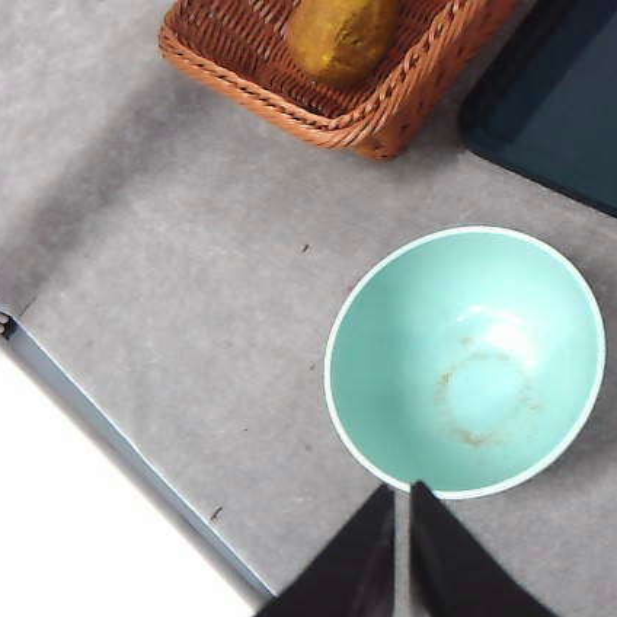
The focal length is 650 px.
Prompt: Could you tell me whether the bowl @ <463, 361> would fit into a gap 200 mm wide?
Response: Yes

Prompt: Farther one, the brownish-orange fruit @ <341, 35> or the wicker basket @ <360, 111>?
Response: brownish-orange fruit

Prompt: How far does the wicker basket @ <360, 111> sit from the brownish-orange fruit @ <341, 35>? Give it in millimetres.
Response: 80

